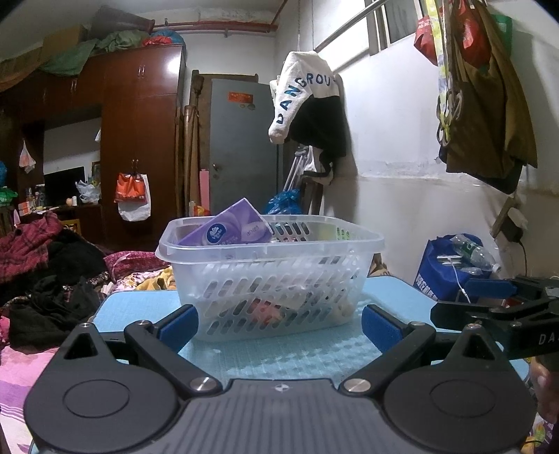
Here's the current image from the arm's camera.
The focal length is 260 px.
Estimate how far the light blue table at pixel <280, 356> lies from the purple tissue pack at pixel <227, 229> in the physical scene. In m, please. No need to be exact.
Roughly 0.17 meters
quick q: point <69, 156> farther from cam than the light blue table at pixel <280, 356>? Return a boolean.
True
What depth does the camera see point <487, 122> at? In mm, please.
Roughly 409 millimeters
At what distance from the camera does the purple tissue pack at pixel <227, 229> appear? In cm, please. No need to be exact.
Roughly 32 centimeters
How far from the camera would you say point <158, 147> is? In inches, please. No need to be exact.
Roughly 80 inches
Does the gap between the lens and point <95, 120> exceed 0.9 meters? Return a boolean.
True
